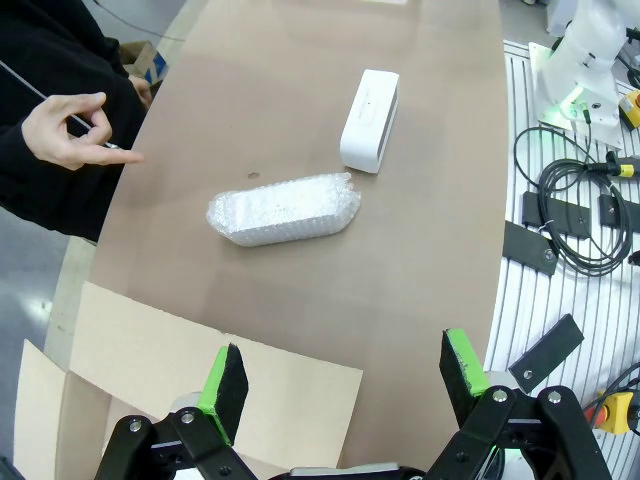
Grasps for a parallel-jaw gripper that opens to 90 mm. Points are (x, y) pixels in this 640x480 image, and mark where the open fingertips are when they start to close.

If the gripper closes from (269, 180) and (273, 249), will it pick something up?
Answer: Yes

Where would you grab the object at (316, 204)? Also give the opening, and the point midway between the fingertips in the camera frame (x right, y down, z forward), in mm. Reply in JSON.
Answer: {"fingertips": [[277, 247], [282, 179]], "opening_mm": 88, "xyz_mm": [-48, -38, 436]}

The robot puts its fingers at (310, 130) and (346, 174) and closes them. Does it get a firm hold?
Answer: No

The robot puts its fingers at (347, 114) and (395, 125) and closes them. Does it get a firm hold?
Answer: Yes

